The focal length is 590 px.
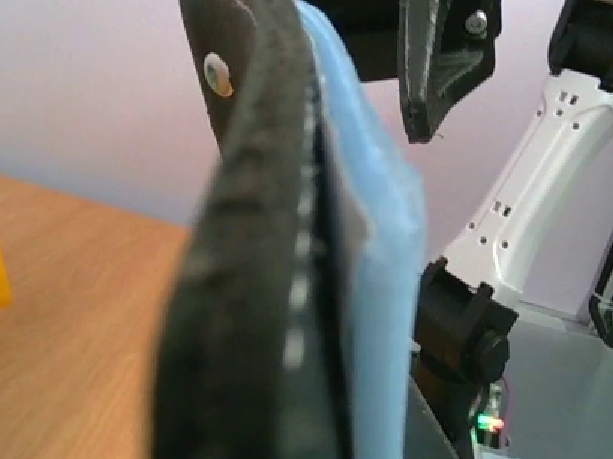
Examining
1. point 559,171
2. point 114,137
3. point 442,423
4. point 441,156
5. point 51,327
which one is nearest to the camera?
point 559,171

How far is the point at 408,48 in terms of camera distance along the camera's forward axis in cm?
13.6

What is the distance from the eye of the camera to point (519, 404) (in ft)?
1.949

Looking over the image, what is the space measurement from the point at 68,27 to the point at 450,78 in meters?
0.740

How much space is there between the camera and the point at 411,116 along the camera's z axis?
0.443ft

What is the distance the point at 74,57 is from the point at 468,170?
21.44 inches

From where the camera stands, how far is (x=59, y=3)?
0.769m

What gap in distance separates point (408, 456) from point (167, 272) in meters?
0.645

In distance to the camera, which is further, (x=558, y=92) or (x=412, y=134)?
(x=558, y=92)

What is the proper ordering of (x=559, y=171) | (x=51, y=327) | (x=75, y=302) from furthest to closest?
(x=75, y=302), (x=51, y=327), (x=559, y=171)

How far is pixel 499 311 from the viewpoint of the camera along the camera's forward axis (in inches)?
17.96

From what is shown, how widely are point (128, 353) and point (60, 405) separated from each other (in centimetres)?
8.2

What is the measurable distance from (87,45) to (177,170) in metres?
0.199

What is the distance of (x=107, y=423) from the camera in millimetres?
466

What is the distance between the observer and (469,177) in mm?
765

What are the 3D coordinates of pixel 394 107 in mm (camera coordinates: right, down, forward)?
(111, -153, 722)

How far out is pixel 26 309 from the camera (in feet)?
1.877

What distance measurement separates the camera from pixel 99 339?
1.822 feet

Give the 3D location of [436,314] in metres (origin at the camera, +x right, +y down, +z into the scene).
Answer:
(0.106, 0.068, 0.471)

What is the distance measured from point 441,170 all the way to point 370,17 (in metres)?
0.592

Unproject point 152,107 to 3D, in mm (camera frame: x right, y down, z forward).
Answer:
(-205, -164, 793)

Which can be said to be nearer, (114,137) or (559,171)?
(559,171)

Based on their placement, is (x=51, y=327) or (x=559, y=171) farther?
(x=51, y=327)
